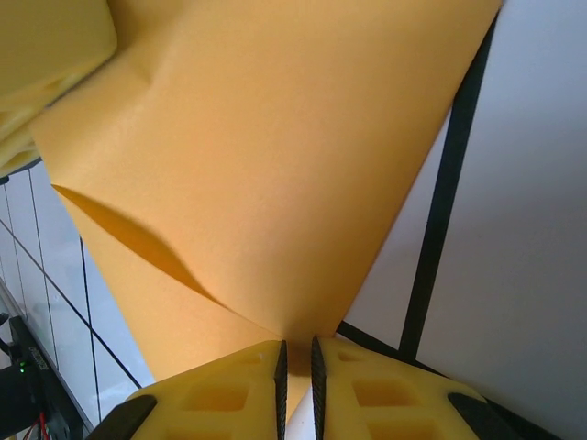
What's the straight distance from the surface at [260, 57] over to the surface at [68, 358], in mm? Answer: ~315 mm.
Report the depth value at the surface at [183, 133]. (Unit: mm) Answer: ~92 mm.
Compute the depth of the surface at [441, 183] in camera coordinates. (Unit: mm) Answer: ~67 mm.
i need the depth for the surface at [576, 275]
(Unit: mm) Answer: ~55 mm.
